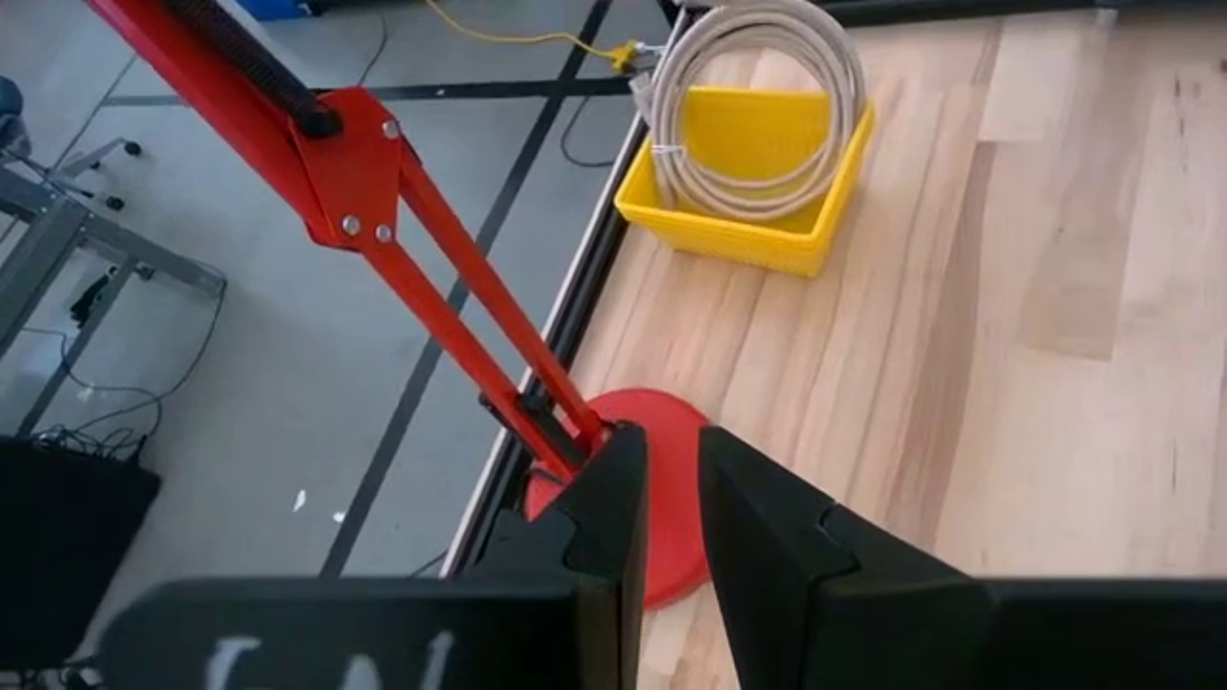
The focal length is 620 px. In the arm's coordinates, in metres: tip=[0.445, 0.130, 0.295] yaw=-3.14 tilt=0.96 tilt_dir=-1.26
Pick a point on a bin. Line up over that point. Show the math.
Bin: at (740, 240)
Going straight down, the gripper lands at: (857, 642)
Offset right in the picture ≈ -0.022 m
Offset up in the picture ≈ 0.239 m
Picture right, in the arm's axes = (cos(yaw), sin(yaw)) = (cos(-3.14), sin(-3.14)) = (-1.000, -0.002)
Picture up, in the arm's axes = (-sin(yaw), cos(yaw)) = (0.002, -1.000)
Move = offset right × picture right + offset up × picture up = -0.022 × (-1.000, -0.002) + 0.239 × (0.002, -1.000) = (0.022, -0.239) m
New position = tip + move = (0.445, 0.130) + (0.022, -0.239) = (0.467, -0.109) m
Length of the move = √(0.022² + (-0.239)²) = 0.240 m
Lined up to begin with (within 0.02 m)? 0.240 ≥ 0.02, so no
